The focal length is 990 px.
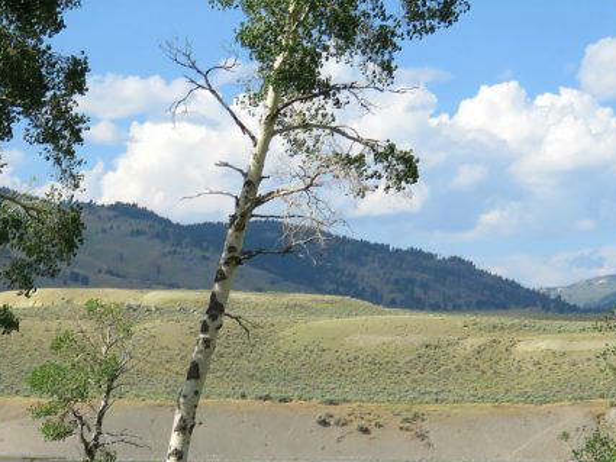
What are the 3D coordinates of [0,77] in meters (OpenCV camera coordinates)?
(-4.80, -2.39, 15.38)

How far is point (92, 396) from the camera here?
30978 millimetres

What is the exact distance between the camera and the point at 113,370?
2955cm

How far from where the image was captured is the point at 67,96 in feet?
57.3

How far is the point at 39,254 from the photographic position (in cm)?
1836

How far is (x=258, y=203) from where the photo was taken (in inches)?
644

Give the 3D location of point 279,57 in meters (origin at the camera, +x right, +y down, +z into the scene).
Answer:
(-0.51, -2.88, 16.90)

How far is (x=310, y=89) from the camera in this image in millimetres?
16889

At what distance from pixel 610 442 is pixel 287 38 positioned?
9.76 metres

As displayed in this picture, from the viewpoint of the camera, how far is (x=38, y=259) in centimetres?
1849

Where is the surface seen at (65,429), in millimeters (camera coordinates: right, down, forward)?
(-7655, 6272, 30512)

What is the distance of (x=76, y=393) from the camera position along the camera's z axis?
29527mm

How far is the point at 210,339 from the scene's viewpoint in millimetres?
16002
